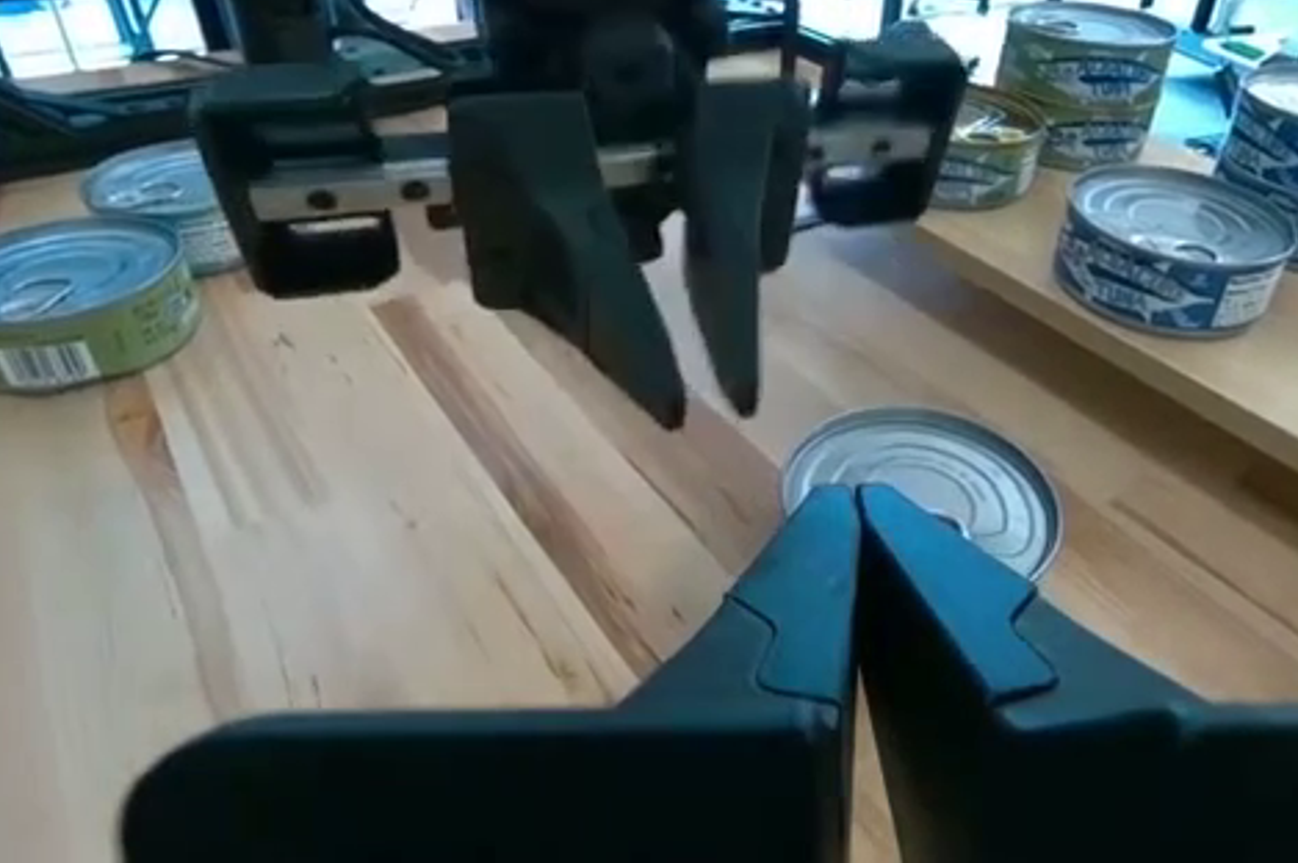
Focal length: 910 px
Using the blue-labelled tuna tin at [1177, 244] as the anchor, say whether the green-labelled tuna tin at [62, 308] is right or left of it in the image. Left.
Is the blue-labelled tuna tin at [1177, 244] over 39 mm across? Yes.
